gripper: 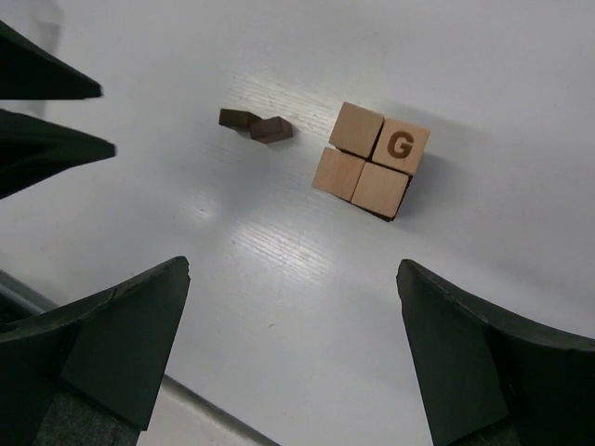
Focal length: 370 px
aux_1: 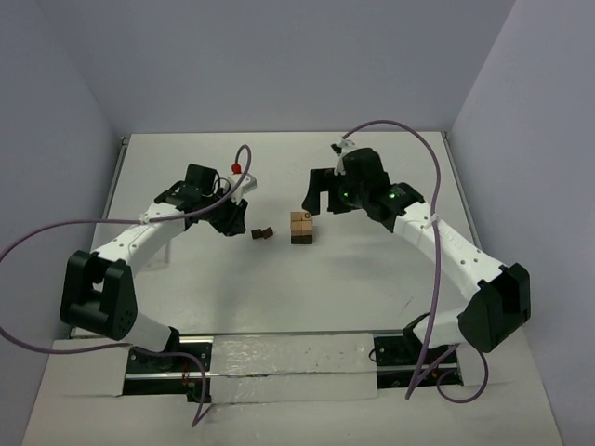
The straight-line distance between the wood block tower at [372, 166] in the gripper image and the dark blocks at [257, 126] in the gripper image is 11.9 cm.
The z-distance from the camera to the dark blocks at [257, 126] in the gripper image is 31.5 cm.
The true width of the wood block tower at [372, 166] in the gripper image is 6.1 cm.
